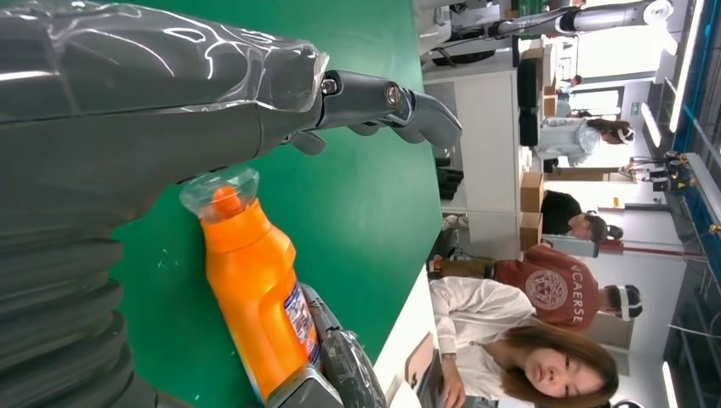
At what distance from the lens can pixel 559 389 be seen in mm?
1071

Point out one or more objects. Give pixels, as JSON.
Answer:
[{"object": "bottle", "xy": [260, 307]}]
